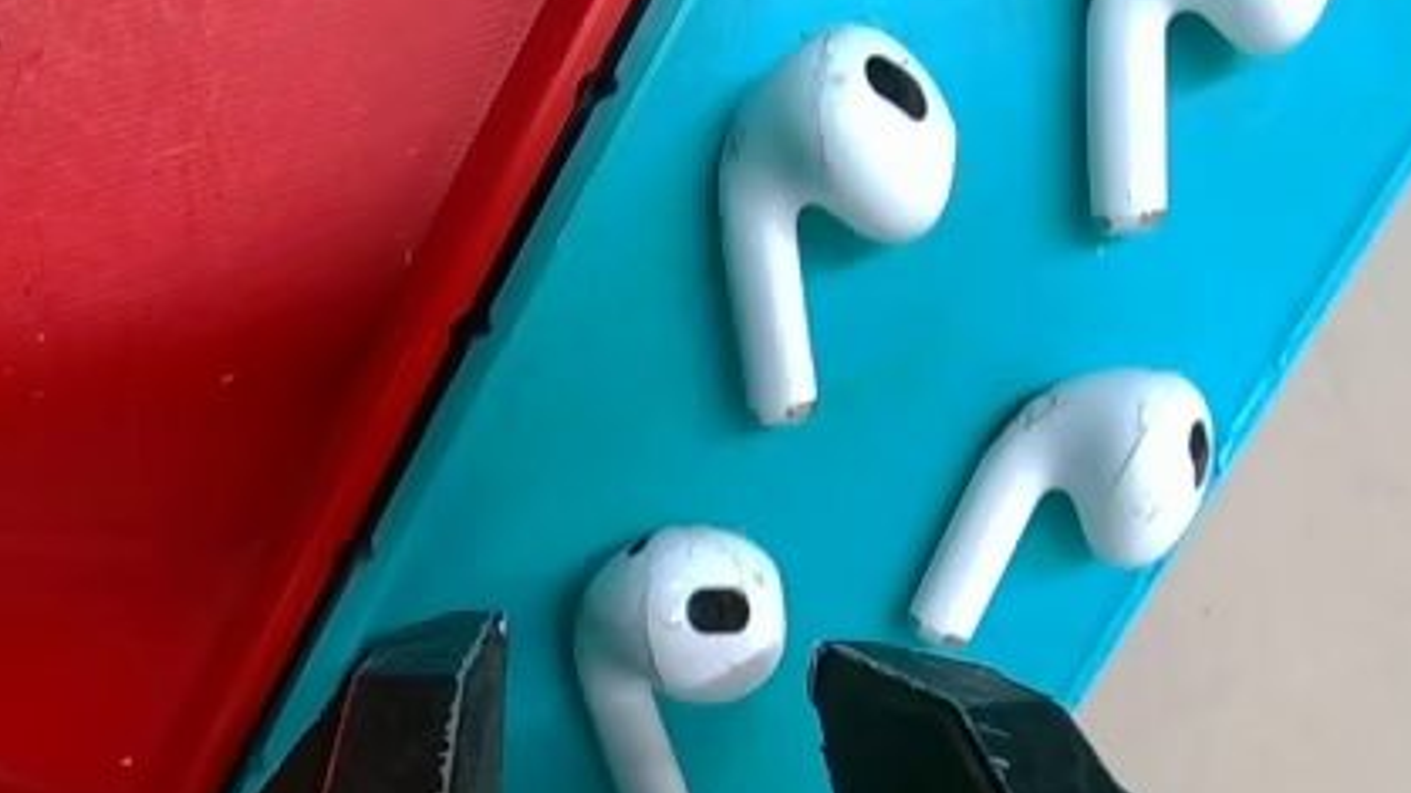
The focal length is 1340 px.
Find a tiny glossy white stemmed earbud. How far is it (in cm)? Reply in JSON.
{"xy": [686, 612], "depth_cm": 10.8}
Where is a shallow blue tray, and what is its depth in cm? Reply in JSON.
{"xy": [1000, 315], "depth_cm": 11.7}
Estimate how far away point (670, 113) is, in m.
0.108
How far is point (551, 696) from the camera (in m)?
0.118
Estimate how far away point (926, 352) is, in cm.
11.7
